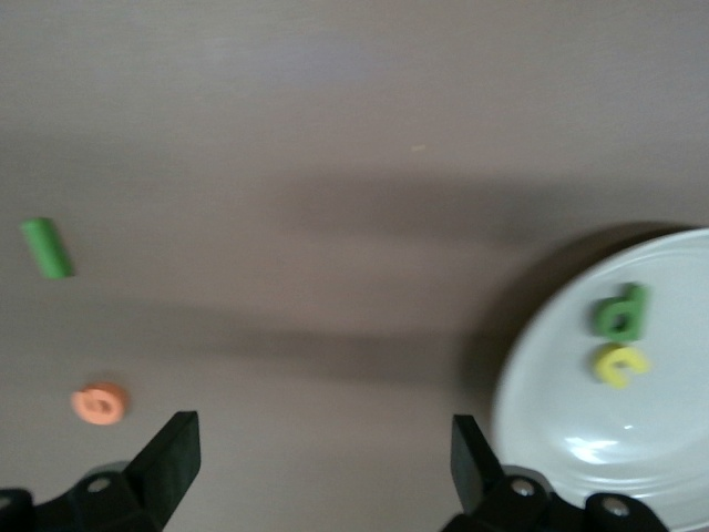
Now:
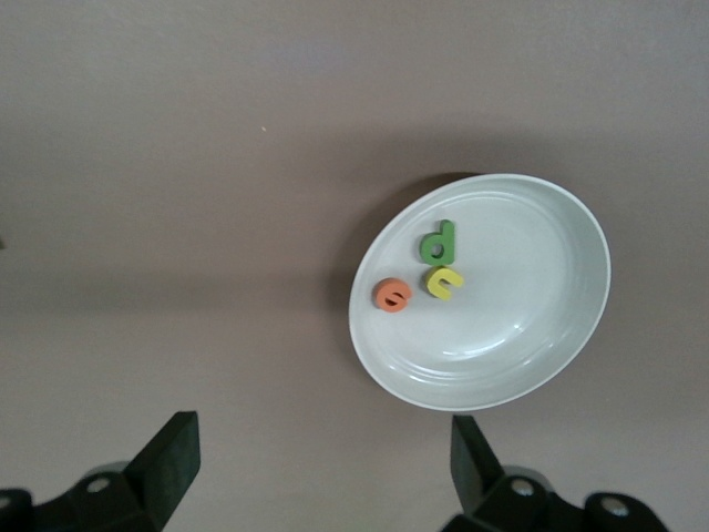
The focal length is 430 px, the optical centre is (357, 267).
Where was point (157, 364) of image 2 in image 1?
[234, 432]
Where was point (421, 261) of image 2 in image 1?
[593, 333]
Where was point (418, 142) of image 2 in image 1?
[613, 179]
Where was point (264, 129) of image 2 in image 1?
[416, 148]
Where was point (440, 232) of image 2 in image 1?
[625, 298]
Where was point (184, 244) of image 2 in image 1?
[291, 288]
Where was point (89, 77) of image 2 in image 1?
[209, 70]
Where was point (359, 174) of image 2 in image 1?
[529, 215]
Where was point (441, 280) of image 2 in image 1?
[617, 363]
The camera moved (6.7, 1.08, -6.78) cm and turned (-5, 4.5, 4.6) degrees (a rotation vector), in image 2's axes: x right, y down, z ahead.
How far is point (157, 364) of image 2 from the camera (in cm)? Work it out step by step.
Match in image 1: (234, 432)
Lens distortion: small
With the camera's turn undone = (234, 432) rotated by (5, -4.5, -4.6) degrees = (213, 404)
Parallax in x = 213 - 157 = 56 px
Pixels from centre = 213 - 357 = -144 px
Depth = (focal length * move right - pixels from centre * move ahead) / parallax = (430 * 6.7 - (-144) * (-6.78)) / 56 = (2881 - 976.32) / 56 = 1904.68 / 56 = 34.0 cm
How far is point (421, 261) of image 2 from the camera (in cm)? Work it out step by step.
Match in image 1: (593, 333)
Lens distortion: small
With the camera's turn undone = (593, 333) rotated by (5, -4.5, -4.6) degrees = (552, 276)
Parallax in x = 552 - 421 = 131 px
Pixels from centre = 552 - 357 = 195 px
Depth = (focal length * move right - pixels from centre * move ahead) / parallax = (430 * 6.7 - 195 * (-6.78)) / 131 = (2881 - (-1322.1)) / 131 = 4203.1 / 131 = 32.1 cm
